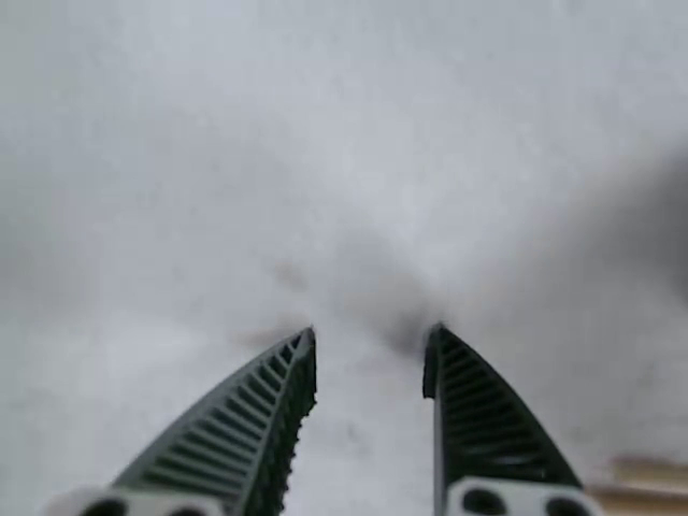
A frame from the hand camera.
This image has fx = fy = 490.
From the camera's point of view, is the surface at x=209, y=383 more than 200 mm away? Return a boolean. false
How far back from the lens is the surface at x=234, y=415? Give it in mm. approx. 97 mm
In this picture, how far from the camera is the surface at x=679, y=173? Give it in mm. approx. 120 mm
Compared with the surface at x=416, y=380, is the surface at x=618, y=170 closer to the camera? Return a boolean. true
So how far away from us is the surface at x=679, y=448 in this picture? Give it in mm. approx. 142 mm
How far is the surface at x=547, y=272 from me, looking through this camera? Give it in mm. approx. 134 mm
